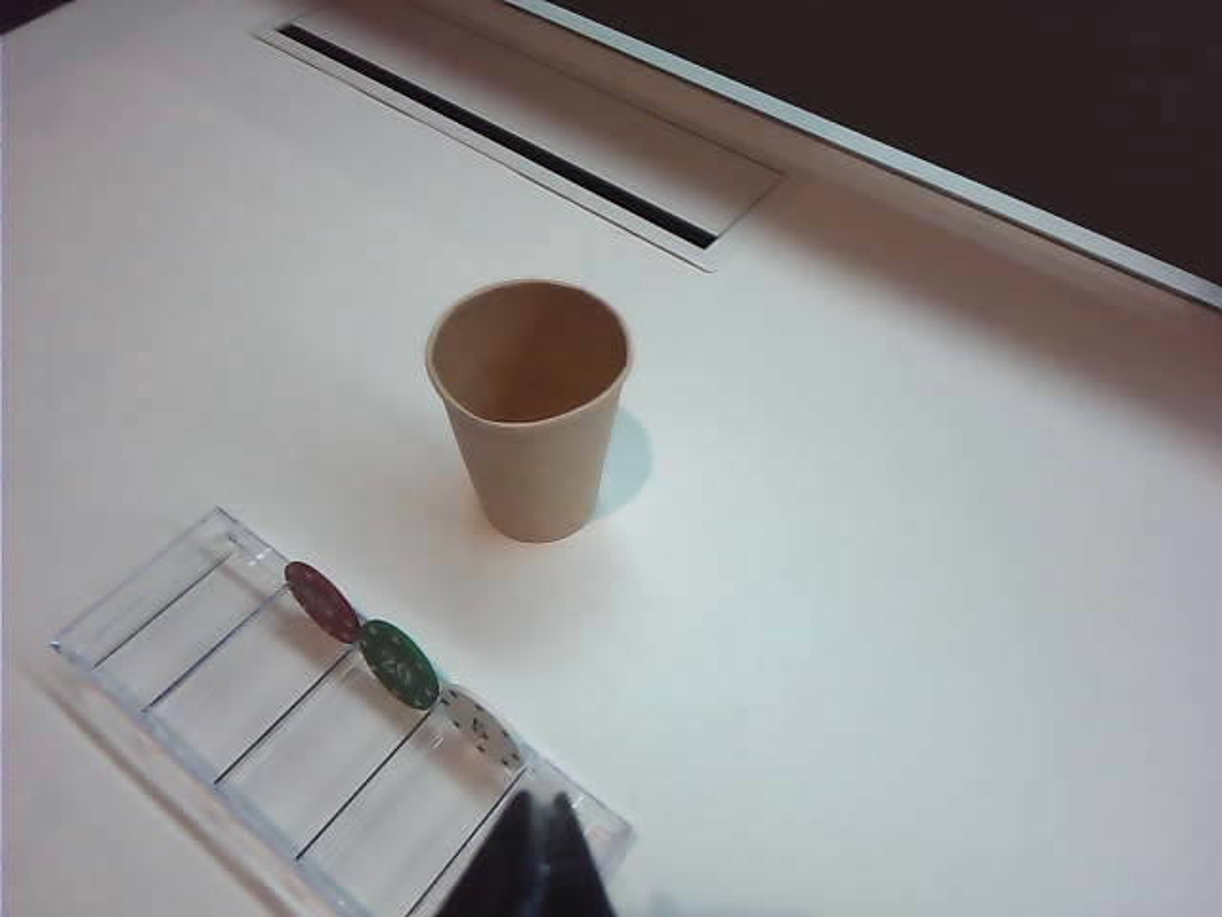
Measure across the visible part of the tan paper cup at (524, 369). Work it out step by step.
Actual span ~ 10.1 cm
Endpoints: (488, 516), (547, 281)
Apparent span = sqrt((547 - 488)**2 + (516 - 281)**2) = 242 px
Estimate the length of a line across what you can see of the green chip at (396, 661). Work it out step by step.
Actual span ~ 3.7 cm
Endpoints: (365, 625), (432, 702)
Apparent span = sqrt((432 - 365)**2 + (702 - 625)**2) = 102 px
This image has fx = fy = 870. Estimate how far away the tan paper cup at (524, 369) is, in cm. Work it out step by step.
Distance from the camera = focal length * actual span / apparent span = 870 * 10.1 / 242 = 36.3 cm
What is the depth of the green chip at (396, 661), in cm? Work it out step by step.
Distance from the camera = focal length * actual span / apparent span = 870 * 3.7 / 102 = 31.6 cm
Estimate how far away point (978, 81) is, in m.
0.464
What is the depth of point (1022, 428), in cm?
42.3
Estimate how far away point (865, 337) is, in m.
0.457
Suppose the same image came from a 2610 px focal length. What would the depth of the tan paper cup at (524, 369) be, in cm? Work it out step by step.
Distance from the camera = focal length * actual span / apparent span = 2610 * 10.1 / 242 = 108.9 cm
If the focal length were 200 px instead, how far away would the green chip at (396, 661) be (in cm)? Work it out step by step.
Distance from the camera = focal length * actual span / apparent span = 200 * 3.7 / 102 = 7.3 cm
